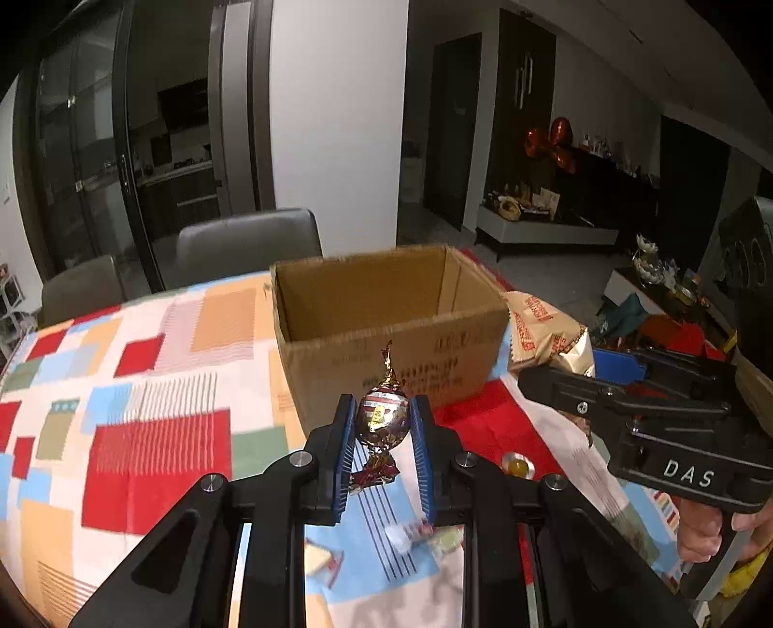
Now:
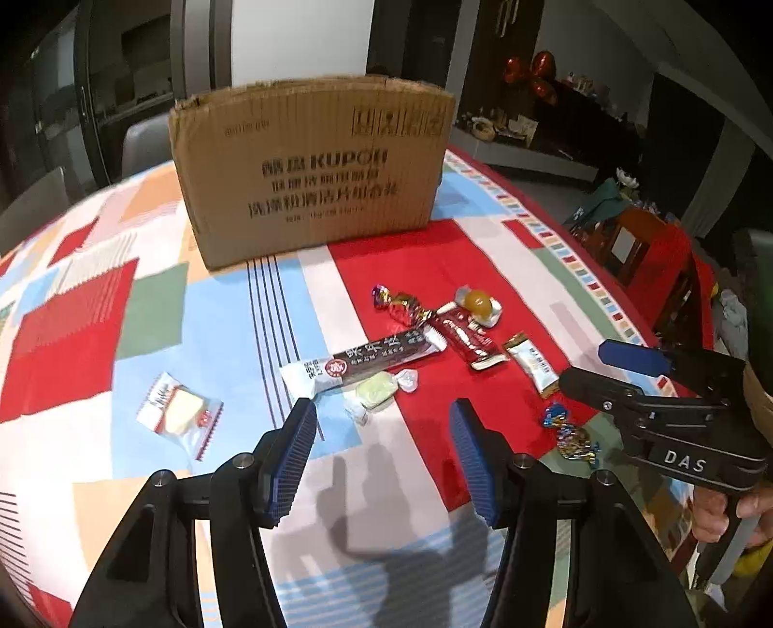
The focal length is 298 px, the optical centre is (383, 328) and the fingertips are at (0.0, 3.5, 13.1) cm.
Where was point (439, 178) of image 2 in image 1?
[494, 363]
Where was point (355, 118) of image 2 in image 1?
[438, 343]
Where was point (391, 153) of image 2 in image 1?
[461, 358]
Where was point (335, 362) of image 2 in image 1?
[425, 526]
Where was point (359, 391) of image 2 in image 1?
[439, 541]
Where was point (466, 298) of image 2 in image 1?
[509, 463]
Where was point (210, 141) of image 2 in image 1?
[320, 369]
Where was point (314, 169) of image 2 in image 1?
[403, 379]
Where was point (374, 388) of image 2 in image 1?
[449, 539]
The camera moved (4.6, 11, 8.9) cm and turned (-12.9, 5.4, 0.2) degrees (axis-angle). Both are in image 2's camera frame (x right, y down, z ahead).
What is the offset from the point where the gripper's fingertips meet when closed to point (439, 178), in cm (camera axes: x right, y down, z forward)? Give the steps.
Same point in image 1: (494, 363)
Lens distortion: too large to triangulate
Depth by eye ≈ 26.0 cm
Right of the camera ≈ 5.5 cm
Down from the camera ≈ -14.6 cm
From the fingertips = (right, down, depth) − fingertips = (5.5, -14.6, 26.0) − (0.0, 3.5, 13.1) = (5.5, -18.1, 12.9) cm
If I closed now, would that point be between the fingertips? no
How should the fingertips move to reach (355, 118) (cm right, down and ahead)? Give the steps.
Same point in image 1: (438, 343)
Lens distortion: too large to triangulate
Depth by eye ≈ 18.3 cm
Right of the camera ≈ -2.1 cm
Down from the camera ≈ -15.8 cm
From the fingertips = (right, down, depth) − fingertips = (-2.1, -15.8, 18.3) − (0.0, 3.5, 13.1) = (-2.1, -19.3, 5.2) cm
If I closed now, would that point be between the fingertips? no
